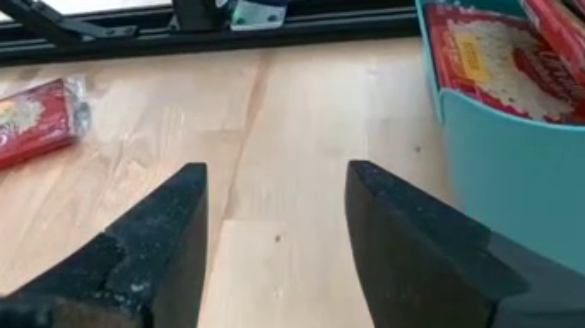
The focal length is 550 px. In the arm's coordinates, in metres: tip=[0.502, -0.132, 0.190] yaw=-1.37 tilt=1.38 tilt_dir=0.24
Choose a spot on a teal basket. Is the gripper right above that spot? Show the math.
Teal basket: pixel (536, 169)
Where the gripper would land: below the image
Offset right in the image ≈ 0.101 m
Offset up in the image ≈ 0.090 m
Image right, in the arm's axes = (cos(yaw), sin(yaw)) = (cos(-1.37), sin(-1.37)) = (0.199, -0.980)
Image up, in the arm's axes = (-sin(yaw), cos(yaw)) = (0.980, 0.199)
Move = offset right · image right + offset up · image up = 0.101 · (0.199, -0.980) + 0.090 · (0.980, 0.199) = (0.108, -0.081) m
Goal = tip + move = (0.502, -0.132) + (0.108, -0.081) = (0.610, -0.213) m
Distance to move = √(0.108² + (-0.081)²) = 0.135 m
Lined up (within 0.02 m)? 0.135 ≥ 0.02, so no
